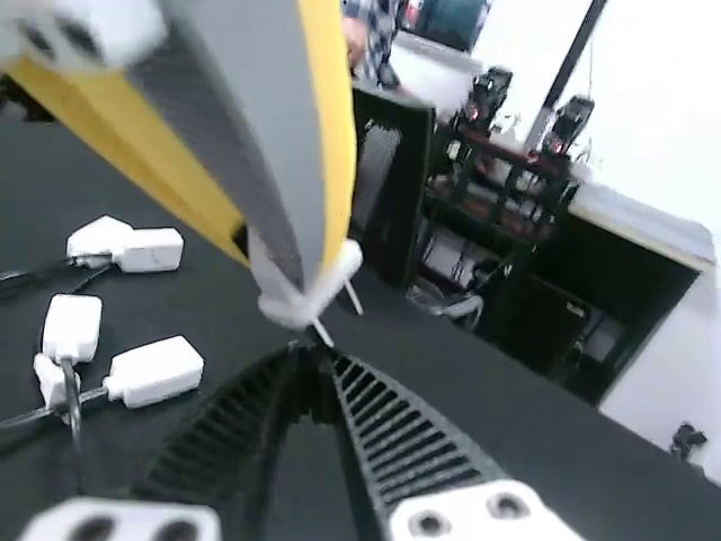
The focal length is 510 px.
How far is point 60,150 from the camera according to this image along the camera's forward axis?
570 mm

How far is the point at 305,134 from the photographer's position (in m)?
0.07

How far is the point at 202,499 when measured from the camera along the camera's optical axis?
8.0cm

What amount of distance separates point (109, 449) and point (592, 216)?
1.46m

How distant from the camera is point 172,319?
0.38 m

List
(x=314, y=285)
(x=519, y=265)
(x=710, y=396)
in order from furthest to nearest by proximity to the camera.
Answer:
(x=710, y=396) > (x=519, y=265) > (x=314, y=285)

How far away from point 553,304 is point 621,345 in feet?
0.82

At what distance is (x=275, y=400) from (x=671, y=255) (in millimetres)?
1611

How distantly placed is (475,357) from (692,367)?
153.1cm

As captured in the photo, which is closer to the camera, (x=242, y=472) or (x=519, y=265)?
(x=242, y=472)

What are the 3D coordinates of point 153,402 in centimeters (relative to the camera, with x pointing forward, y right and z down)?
(31.2, -12.1, 8.4)

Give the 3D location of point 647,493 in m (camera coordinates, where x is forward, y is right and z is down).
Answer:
(0.370, 0.212, 0.165)

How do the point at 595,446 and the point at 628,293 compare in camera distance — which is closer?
the point at 595,446

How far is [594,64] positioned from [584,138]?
0.775 ft

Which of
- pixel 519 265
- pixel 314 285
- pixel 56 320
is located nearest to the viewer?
pixel 314 285

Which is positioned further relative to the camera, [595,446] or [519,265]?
[519,265]

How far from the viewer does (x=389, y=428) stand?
3.82 inches

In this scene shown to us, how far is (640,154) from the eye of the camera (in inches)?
65.97

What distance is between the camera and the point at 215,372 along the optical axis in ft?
1.14

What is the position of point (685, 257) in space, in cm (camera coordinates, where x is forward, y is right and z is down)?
(141.9, 91.6, -1.8)

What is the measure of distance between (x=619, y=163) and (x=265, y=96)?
191.0 centimetres

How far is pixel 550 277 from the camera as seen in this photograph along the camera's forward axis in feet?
6.02

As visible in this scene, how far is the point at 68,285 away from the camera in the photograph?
1.250ft
